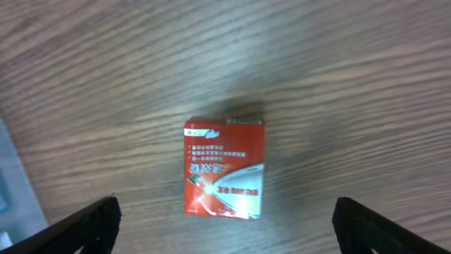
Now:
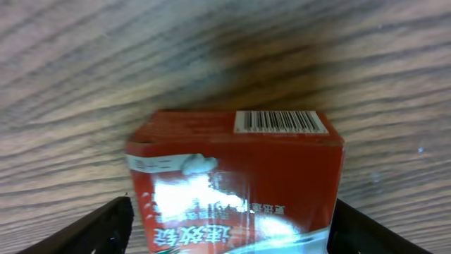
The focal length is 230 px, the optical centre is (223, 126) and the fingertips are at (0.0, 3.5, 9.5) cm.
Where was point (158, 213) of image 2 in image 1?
[193, 155]
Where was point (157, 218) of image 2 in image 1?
[192, 158]
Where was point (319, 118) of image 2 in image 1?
[259, 121]
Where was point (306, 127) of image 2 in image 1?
[254, 122]
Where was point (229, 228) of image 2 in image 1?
[222, 165]
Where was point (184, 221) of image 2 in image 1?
[203, 160]
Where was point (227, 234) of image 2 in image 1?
[221, 168]
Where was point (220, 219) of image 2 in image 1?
[219, 160]
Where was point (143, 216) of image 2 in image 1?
[186, 157]
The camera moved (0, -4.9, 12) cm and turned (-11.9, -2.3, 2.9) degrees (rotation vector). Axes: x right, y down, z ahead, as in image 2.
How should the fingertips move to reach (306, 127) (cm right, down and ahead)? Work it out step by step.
Same point in image 1: (254, 122)
Lens distortion: small
With the camera's turn undone = (254, 122) rotated by (11.9, 2.3, -2.9) degrees = (263, 71)
Disparity in y = 71 − 127 = -56 px
Pixels from centre = 71 − 126 = -55 px
Depth = (focal length × move down − pixels from centre × move ahead) / disparity = (230 × (-4.9) − (-55) × 12) / (-56) = (-1127 − (-660)) / (-56) = -467 / (-56) = 8.3 cm
Right of the camera = (x − centre x) × depth / focal length = (306 − 223) × 8.3 / 230 = 3.0 cm
Down from the camera = (y − centre y) × depth / focal length = (127 − 126) × 8.3 / 230 = 0.0 cm
From the fingertips = (right, down, depth) − fingertips = (3.0, 0.0, 8.3) − (0.0, 3.5, 9.5) = (3.0, -3.5, -1.2) cm
Would the fingertips close on that exact spot? no
